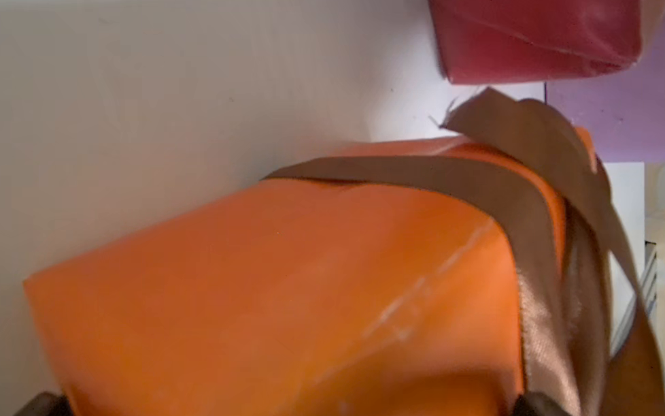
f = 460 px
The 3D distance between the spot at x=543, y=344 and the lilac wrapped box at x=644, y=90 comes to 23.5 centimeters.
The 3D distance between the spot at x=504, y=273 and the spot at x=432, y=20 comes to 14.2 centimeters.
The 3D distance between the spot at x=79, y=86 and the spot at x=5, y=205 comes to 2.9 centimeters.
